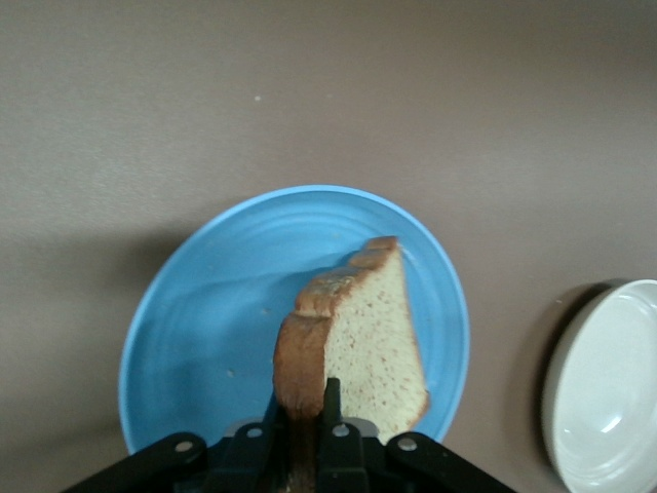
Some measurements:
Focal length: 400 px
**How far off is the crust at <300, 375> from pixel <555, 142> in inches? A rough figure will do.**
11 inches

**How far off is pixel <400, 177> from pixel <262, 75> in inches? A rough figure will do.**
4 inches

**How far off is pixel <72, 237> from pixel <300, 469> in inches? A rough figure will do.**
6 inches

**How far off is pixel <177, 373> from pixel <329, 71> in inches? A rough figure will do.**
7 inches

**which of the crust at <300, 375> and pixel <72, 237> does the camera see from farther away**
pixel <72, 237>

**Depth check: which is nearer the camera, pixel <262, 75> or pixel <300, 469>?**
pixel <300, 469>

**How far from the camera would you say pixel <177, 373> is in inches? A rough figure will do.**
8 inches

